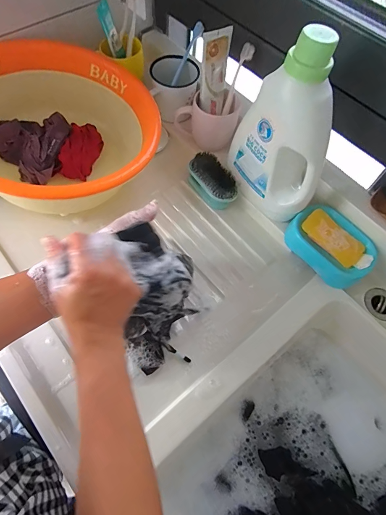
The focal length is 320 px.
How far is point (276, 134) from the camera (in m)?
0.45
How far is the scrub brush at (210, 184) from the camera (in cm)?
62.0
